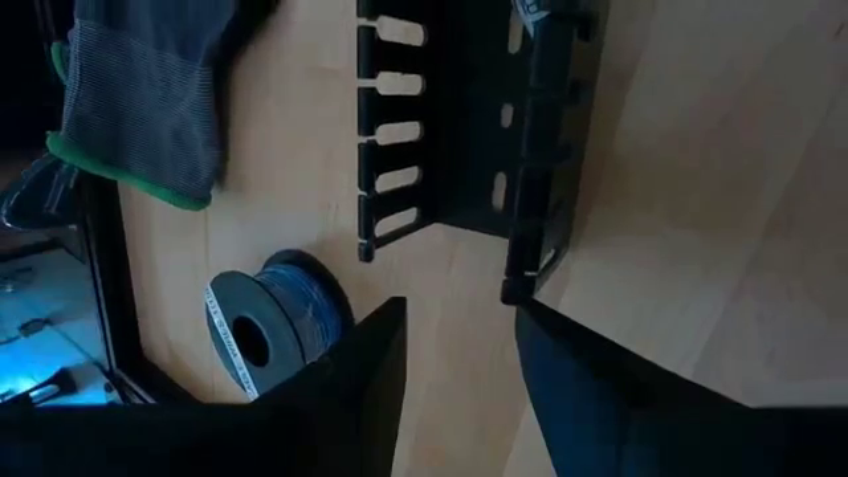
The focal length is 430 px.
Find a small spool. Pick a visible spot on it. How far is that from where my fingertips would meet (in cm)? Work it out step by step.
Where the fingertips would meet: at (467, 317), depth ≈ 11.0 cm
Small spool: at (272, 337), depth ≈ 18.6 cm
Ahead = object depth - fingertip depth = 18.6 - 11.0 = 7.6 cm
Right of the fingertips ≈ -7.7 cm
Down from the fingertips ≈ 2.2 cm
Straight-line distance = √(ahead² + right² + down²) = √(7.6² + (-7.7)² + 2.2²) = 11.0 cm
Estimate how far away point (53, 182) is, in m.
0.277
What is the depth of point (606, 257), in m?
0.135
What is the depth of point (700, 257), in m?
0.121
